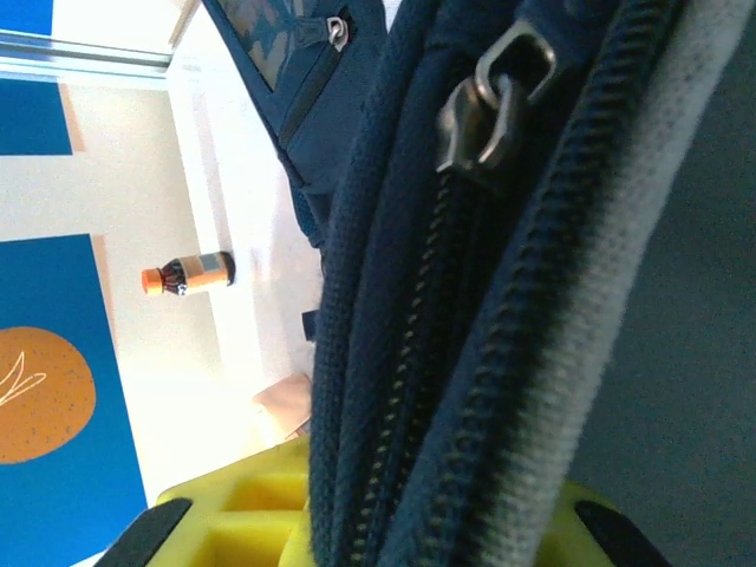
[request] Hey, the gripper's getting a bit close to the backpack @ <526, 130> — which way should it scoot sideways to back off?
[A] left [B] right
[reply] A
[request] If the backpack @ <526, 130> stays put, which way does the zipper @ <334, 30> go to reach it, right or left?
[A] left [B] right
[reply] B
[request] From the camera's viewpoint, does the backpack @ <526, 130> sit closer or farther than the zipper @ <334, 30>?
[A] farther [B] closer
[reply] B
[request] The zipper @ <334, 30> is the goal: which vertical direction on screen gets the backpack @ <526, 130> there?
[A] up [B] down
[reply] A
